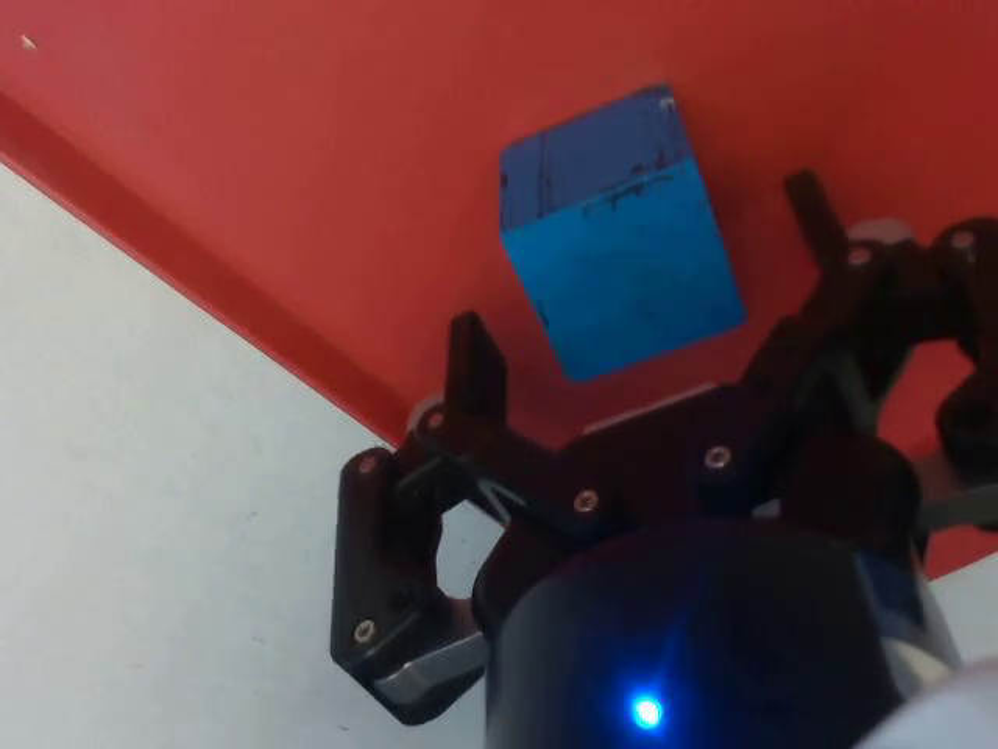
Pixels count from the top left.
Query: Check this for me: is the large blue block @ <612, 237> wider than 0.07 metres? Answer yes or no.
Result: No
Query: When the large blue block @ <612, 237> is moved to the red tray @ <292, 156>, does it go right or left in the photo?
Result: Left
